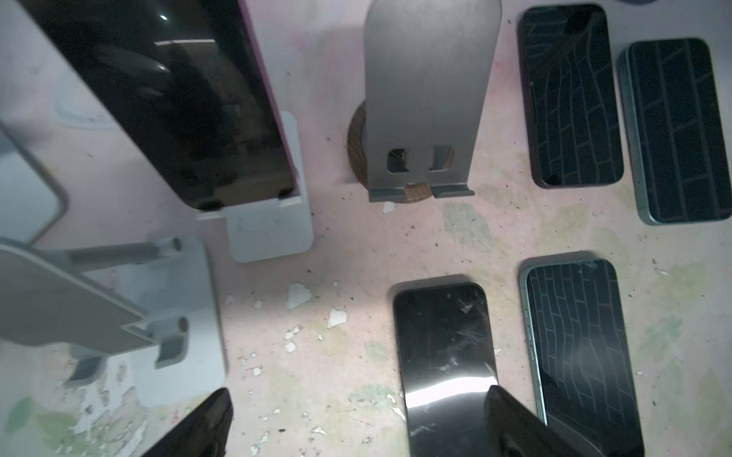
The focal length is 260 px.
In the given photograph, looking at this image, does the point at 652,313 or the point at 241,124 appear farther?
the point at 652,313

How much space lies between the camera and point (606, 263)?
0.199m

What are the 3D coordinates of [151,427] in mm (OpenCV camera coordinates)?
(-155, 128, 192)

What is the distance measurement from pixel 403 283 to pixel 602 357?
164 mm

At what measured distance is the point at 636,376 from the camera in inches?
8.06

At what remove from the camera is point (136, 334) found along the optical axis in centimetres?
14.3

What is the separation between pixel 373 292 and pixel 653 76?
0.289 meters

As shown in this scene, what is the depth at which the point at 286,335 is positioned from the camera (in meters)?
0.199

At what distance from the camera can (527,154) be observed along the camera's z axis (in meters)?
0.214

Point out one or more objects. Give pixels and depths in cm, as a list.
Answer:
- dark phone (158, 99): 10.9 cm
- wooden disc (356, 145): 20.4 cm
- white phone stand (273, 233): 19.9 cm
- flat black phone (443, 356): 19.4 cm

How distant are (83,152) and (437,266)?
30.0 centimetres

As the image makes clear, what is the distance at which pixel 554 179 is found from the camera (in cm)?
20.7

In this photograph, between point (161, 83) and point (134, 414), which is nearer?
point (161, 83)

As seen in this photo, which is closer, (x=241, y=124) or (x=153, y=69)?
(x=153, y=69)

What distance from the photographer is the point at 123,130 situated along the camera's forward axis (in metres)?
0.116

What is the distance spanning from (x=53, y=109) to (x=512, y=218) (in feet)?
1.265

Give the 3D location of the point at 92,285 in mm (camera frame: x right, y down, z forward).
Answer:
(-111, 16, 107)

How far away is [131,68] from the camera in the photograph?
0.099m
